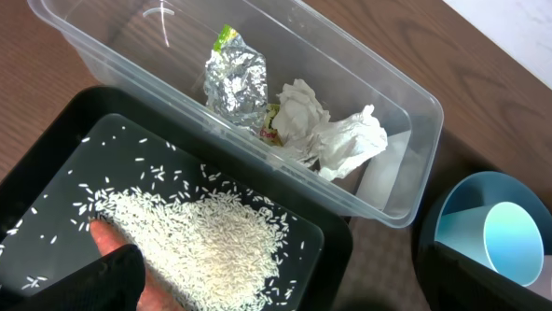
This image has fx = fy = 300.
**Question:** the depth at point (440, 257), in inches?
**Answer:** 3.3 in or so.

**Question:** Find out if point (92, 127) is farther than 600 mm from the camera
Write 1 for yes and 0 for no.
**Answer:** 0

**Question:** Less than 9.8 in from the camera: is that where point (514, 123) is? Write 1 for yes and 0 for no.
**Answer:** 0

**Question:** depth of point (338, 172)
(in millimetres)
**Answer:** About 304 mm.

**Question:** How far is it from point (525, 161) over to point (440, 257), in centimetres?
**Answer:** The distance is about 48.6 cm.

